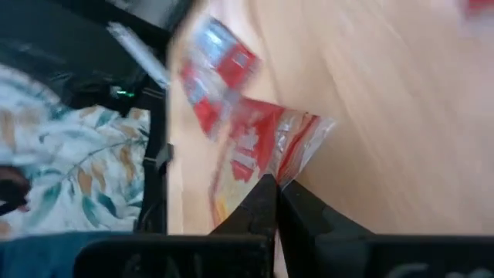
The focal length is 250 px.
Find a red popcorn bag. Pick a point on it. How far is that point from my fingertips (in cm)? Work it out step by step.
Where the fingertips would meet: at (272, 183), depth ≈ 10.9 cm
Red popcorn bag: at (220, 64), depth ≈ 29.3 cm
Forward = object depth − fingertip depth = 29.3 − 10.9 = 18.4 cm
Right of the fingertips ≈ -4.3 cm
Down from the fingertips ≈ -10.8 cm
Straight-line distance = √(forward² + right² + down²) = √(18.4² + (-4.3)² + (-10.8)²) = 21.8 cm
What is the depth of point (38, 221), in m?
1.585
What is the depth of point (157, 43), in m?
0.513
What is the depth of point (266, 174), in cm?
10.3
